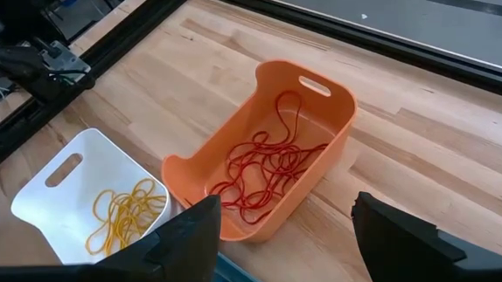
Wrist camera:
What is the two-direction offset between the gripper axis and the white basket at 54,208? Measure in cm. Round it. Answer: 30 cm to the left and 15 cm down.
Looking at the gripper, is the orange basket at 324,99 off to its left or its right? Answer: Right.
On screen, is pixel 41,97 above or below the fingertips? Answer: Above.
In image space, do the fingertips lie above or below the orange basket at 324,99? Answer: Below.
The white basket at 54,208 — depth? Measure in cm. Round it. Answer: 39 cm.
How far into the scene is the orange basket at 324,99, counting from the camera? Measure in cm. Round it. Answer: 34 cm.
